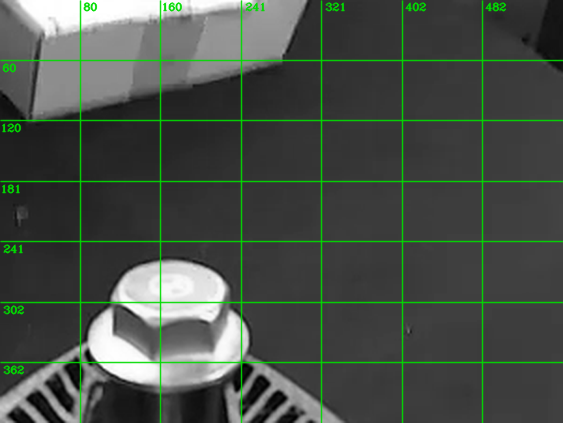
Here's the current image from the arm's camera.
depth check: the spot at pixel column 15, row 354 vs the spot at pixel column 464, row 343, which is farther the spot at pixel column 464, row 343
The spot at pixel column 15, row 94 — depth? 0.405 metres
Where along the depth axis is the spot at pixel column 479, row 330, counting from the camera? 0.419 metres
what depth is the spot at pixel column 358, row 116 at 0.522 metres
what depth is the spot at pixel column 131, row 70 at 0.426 metres
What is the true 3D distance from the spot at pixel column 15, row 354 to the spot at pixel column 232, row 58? 0.229 metres
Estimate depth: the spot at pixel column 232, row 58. 0.478 metres
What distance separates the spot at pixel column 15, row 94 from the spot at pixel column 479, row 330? 0.252 metres
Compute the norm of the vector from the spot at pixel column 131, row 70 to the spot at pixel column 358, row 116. 0.156 metres
